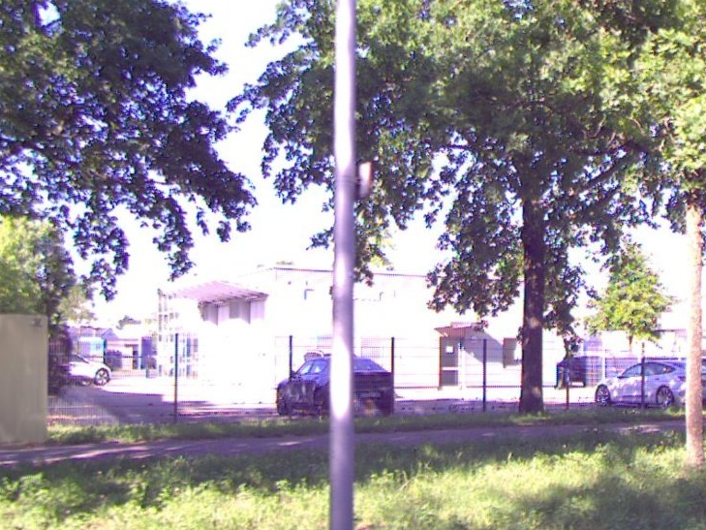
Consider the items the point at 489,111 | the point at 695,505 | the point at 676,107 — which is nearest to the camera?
the point at 695,505

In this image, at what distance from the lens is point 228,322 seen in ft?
137

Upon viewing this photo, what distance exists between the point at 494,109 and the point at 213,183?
8403 mm

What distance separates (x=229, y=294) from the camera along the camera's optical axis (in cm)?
4211

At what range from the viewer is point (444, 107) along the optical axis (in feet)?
31.2

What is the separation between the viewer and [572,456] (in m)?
10.6

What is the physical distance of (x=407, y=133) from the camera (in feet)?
60.0

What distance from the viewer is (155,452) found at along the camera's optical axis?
11081 millimetres

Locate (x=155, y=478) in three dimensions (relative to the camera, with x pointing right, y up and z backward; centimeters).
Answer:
(-190, -199, -935)

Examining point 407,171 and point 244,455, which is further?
point 407,171

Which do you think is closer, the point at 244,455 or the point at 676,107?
the point at 676,107

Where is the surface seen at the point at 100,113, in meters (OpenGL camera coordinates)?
(-4.52, 2.59, -17.91)

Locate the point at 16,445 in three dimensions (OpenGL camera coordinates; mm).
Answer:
(-4238, -2219, -12430)

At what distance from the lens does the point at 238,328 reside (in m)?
40.7

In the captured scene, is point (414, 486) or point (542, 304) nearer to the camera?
point (414, 486)

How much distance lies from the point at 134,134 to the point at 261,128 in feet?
12.8

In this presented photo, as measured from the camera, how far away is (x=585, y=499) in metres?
7.83

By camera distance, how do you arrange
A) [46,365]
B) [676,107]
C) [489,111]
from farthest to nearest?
[46,365]
[489,111]
[676,107]

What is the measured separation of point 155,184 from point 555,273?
10329mm

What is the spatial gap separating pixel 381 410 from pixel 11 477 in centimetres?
1045

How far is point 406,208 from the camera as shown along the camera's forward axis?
810 inches

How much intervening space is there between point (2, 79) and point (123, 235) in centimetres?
419

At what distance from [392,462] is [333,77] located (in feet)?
16.5
